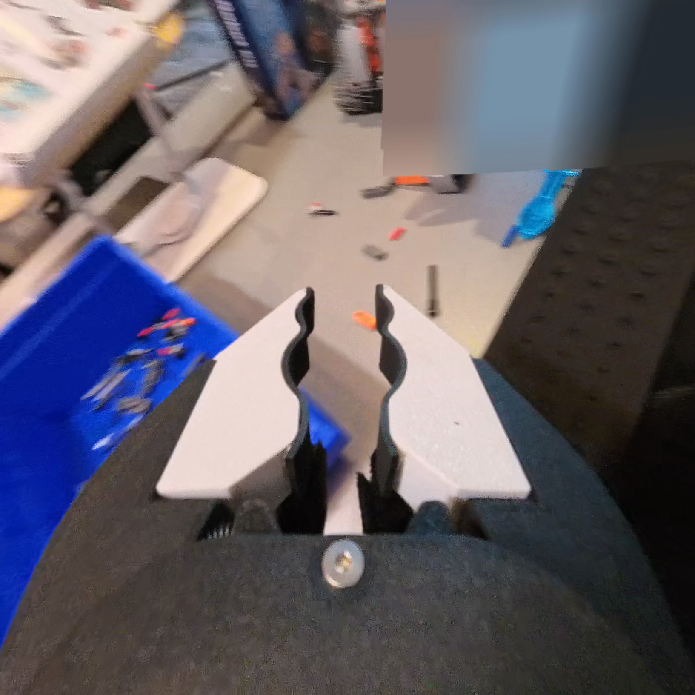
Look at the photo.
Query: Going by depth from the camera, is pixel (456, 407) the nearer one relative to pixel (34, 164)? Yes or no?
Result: yes
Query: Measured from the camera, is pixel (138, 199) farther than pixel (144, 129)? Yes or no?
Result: no
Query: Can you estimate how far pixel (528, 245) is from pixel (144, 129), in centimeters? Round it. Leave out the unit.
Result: 163
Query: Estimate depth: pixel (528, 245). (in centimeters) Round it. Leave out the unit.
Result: 30
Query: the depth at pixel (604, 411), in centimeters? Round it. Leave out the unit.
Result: 22
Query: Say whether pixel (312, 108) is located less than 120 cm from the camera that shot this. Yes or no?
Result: yes
